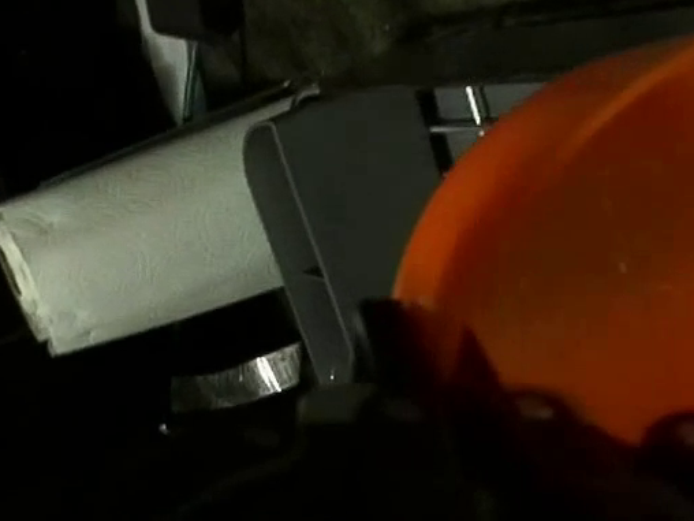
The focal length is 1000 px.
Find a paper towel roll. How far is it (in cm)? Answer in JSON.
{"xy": [133, 244], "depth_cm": 76.2}
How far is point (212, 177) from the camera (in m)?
0.783
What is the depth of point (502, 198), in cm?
15.0
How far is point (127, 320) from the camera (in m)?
0.786
